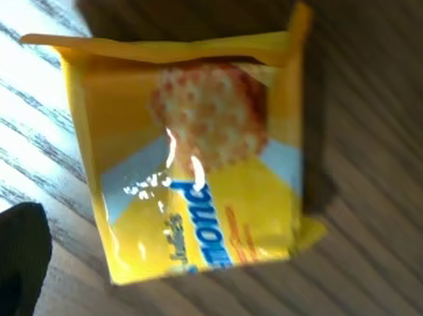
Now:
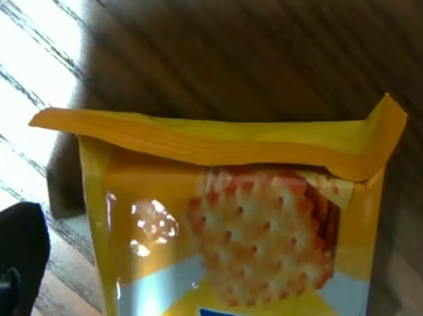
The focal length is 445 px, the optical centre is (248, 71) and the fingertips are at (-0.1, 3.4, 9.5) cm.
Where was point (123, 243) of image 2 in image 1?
[103, 136]
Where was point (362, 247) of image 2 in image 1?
[289, 117]
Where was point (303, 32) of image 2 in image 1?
out of view
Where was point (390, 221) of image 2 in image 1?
[320, 116]
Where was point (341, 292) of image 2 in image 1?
[277, 156]
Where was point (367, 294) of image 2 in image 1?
[299, 158]
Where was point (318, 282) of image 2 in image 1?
[257, 149]
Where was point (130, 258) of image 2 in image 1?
[109, 148]
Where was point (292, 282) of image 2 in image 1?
[237, 150]
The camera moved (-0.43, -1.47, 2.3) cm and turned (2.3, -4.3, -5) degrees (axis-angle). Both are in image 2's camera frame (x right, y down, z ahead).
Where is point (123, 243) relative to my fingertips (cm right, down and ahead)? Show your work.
In image 1: (103, 136)
Lens distortion: small
Without the rotation = (103, 136) rotated by (-2.3, 4.3, 5) degrees = (133, 141)
Parallax in y = 141 − 243 = -102 px
Pixels from centre = 141 − 71 = 70 px
Depth = (focal length × move down − pixels from centre × move ahead) ÷ parallax = (445 × (-1.47) − 70 × 2.3) ÷ (-102) = (-654.15 − 161) ÷ (-102) = -815.15 ÷ (-102) = 8.0 cm
Right of the camera = (x − centre x) × depth ÷ focal length = (123 − 248) × 8.0 ÷ 445 = -2.2 cm
Down from the camera = (y − centre y) × depth ÷ focal length = (243 − 71) × 8.0 ÷ 445 = 3.1 cm
From the fingertips = (right, down, depth) − fingertips = (-2.2, 3.1, 8.0) − (-0.1, 3.4, 9.5) = (-2.1, -0.3, -1.5) cm
Between the fingers? maybe
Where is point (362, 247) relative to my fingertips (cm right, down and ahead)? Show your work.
In image 1: (289, 117)
Lens distortion: small
Without the rotation = (289, 117) rotated by (-2.3, 4.3, 5) degrees = (318, 141)
Parallax in y = 141 − 247 = -106 px
Pixels from centre = 141 − 71 = 70 px
Depth = (focal length × move down − pixels from centre × move ahead) ÷ parallax = (445 × (-1.47) − 70 × 2.3) ÷ (-106) = (-654.15 − 161) ÷ (-106) = -815.15 ÷ (-106) = 7.7 cm
Right of the camera = (x − centre x) × depth ÷ focal length = (362 − 248) × 7.7 ÷ 445 = 2.0 cm
Down from the camera = (y − centre y) × depth ÷ focal length = (247 − 71) × 7.7 ÷ 445 = 3.0 cm
From the fingertips = (right, down, depth) − fingertips = (2.0, 3.0, 7.7) − (-0.1, 3.4, 9.5) = (2.1, -0.4, -1.8) cm
Between the fingers? maybe
